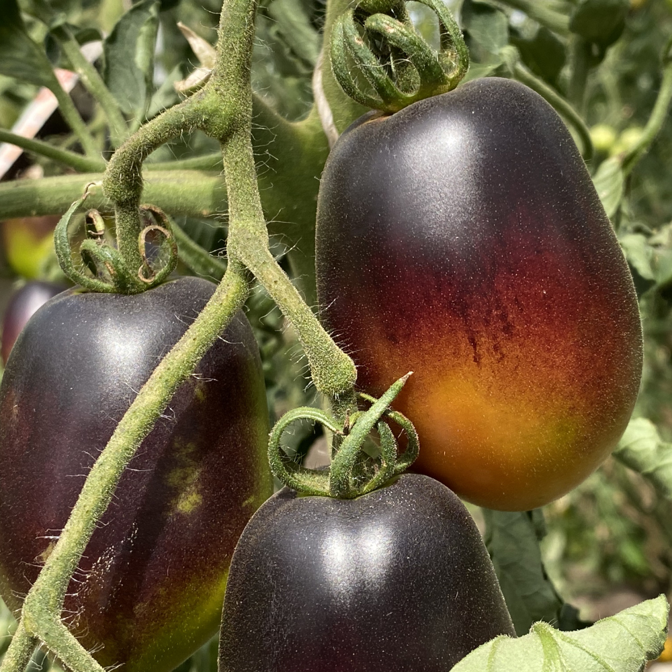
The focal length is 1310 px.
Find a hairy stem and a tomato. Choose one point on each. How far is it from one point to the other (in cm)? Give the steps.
Hairy stem: at (134, 435), depth ≈ 21.1 cm
Tomato: at (481, 289), depth ≈ 22.3 cm
Offset in the image plane ≈ 6.2 cm
Depth offset = 22.3 − 21.1 = 1.2 cm
Straight-line distance = √(offset in the image plane² + depth offset²) = √(6.2² + 1.2²) = 6.3 cm
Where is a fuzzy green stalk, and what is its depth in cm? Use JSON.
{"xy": [132, 174], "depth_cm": 23.3}
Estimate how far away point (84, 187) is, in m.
0.28
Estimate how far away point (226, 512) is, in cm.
23.5
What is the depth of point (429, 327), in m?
0.23
